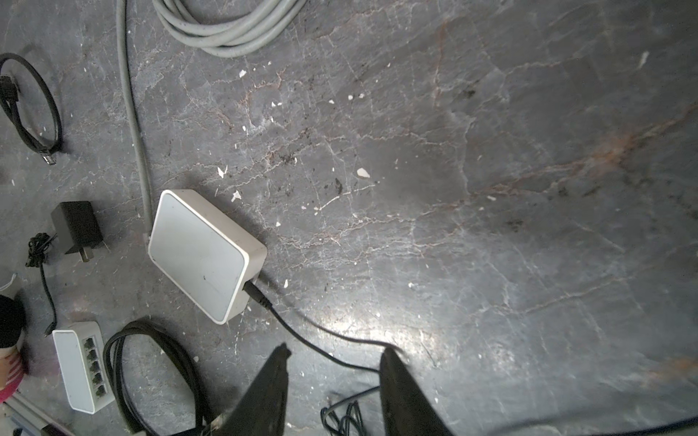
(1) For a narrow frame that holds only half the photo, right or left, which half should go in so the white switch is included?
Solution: Left
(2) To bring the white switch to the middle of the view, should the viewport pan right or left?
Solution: Left
